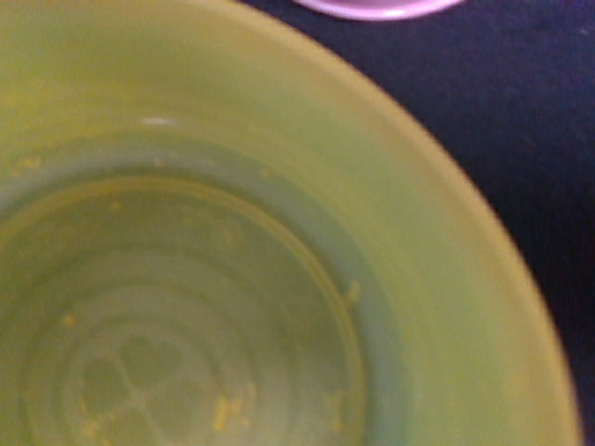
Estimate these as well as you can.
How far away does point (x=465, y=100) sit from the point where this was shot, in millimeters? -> ~115 millimeters
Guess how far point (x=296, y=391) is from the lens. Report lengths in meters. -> ~0.108 meters
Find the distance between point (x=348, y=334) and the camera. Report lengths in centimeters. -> ~10.9 centimeters
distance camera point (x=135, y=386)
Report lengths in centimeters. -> ~10.8 centimeters
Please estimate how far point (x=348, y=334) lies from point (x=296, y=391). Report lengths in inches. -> ~0.6 inches
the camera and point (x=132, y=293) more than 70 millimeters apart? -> yes
